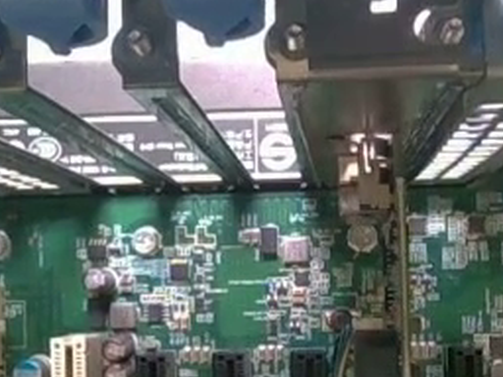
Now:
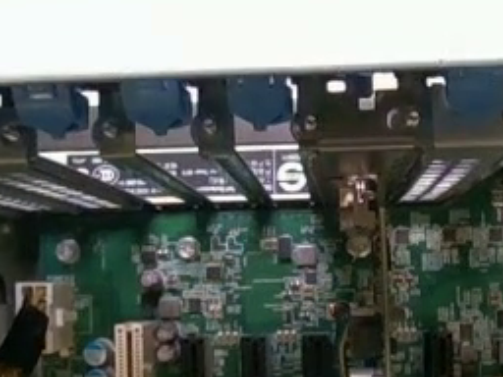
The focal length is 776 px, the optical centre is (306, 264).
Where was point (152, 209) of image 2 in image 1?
[102, 191]
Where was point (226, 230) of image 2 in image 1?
[196, 219]
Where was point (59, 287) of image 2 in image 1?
out of view
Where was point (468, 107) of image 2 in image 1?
out of view
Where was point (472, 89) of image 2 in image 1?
out of view
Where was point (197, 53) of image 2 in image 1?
out of view
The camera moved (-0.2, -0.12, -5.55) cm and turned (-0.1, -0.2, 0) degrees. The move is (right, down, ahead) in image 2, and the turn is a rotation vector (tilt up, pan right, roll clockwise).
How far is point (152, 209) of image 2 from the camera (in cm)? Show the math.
Match in image 1: (102, 191)
Lens distortion: small
With the camera's turn undone = (102, 191) rotated by (0.1, 0.2, 0) degrees = (105, 190)
Shift in x = 105 - 152 = -47 px
Pixels from centre = 105 - 306 = -201 px
Depth = (focal length * move right - pixels from centre * move ahead) / shift = (776 * (-0.2) - (-201) * (-5.55)) / (-47) = (-155.2 - 1115.55) / (-47) = -1270.75 / (-47) = 27.0 cm
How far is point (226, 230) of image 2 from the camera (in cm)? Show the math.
Match in image 1: (196, 219)
Lens distortion: small
With the camera's turn undone = (196, 219) rotated by (0.1, 0.2, 0) degrees = (199, 218)
Shift in x = 199 - 226 = -27 px
Pixels from centre = 199 - 306 = -107 px
Depth = (focal length * move right - pixels from centre * move ahead) / shift = (776 * (-0.2) - (-107) * (-5.55)) / (-27) = (-155.2 - 593.85) / (-27) = -749.05 / (-27) = 27.7 cm
